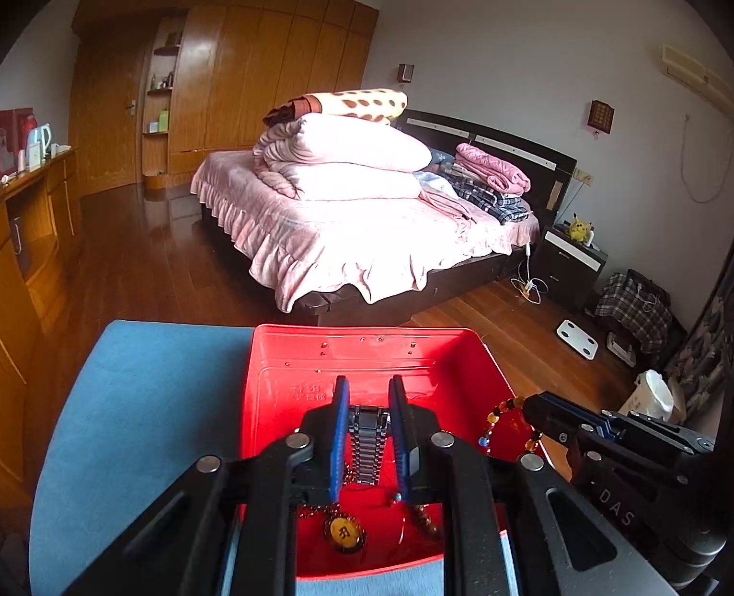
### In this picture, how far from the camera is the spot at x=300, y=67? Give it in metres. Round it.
It's 2.52 metres away.

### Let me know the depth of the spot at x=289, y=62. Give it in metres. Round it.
That's 2.41 metres.

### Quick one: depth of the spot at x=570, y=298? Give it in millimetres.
Depth: 1696 millimetres.

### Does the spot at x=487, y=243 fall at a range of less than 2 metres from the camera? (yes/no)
Yes

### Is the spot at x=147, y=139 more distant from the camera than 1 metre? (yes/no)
Yes

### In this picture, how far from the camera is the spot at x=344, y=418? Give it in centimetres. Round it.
Looks like 9 centimetres.

